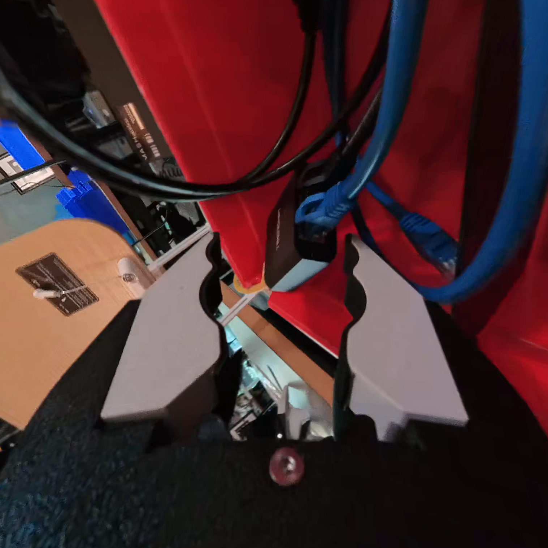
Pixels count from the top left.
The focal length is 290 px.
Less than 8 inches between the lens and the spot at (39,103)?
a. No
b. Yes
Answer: b.
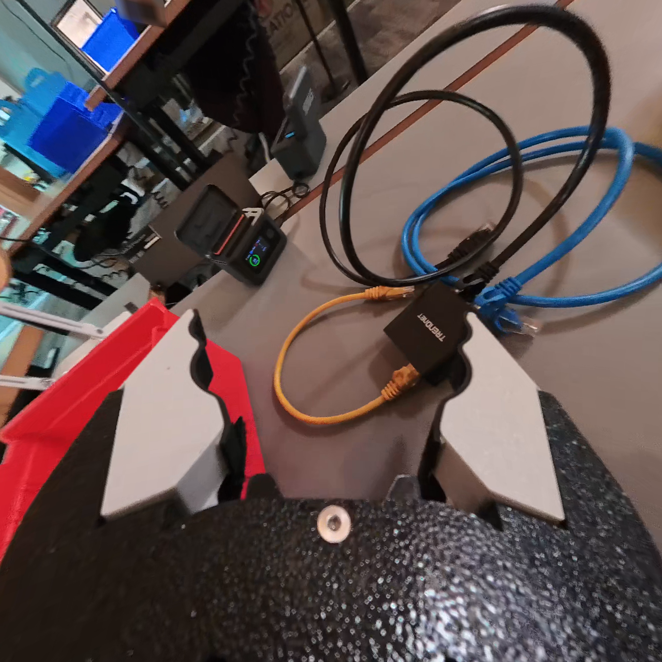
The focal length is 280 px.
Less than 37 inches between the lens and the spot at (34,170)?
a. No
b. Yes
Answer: a.
